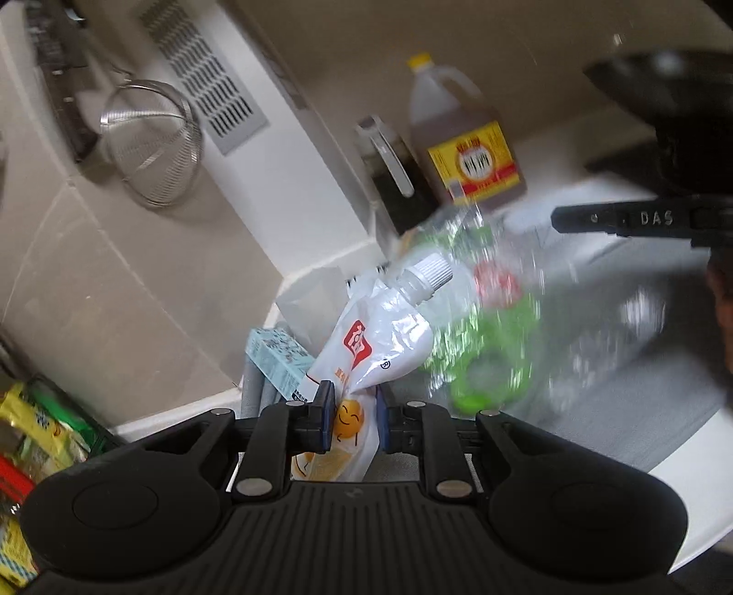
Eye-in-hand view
Relative to the camera, the point at <580, 102> sits at a depth of 41.1 cm.
The point at <231, 59> lies at roughly 31.8 cm from the camera.
The distance of the point at <548, 325> from the point at <231, 59> is about 45.0 cm.
Seen from the camera, of the point at <344, 268> and the point at <298, 323> the further one is the point at <344, 268>.
Comparing the point at <548, 325> with the point at <150, 172>, the nearer to the camera is the point at <548, 325>.
The point at <344, 268> and the point at <150, 172> are 28.3 cm apart.
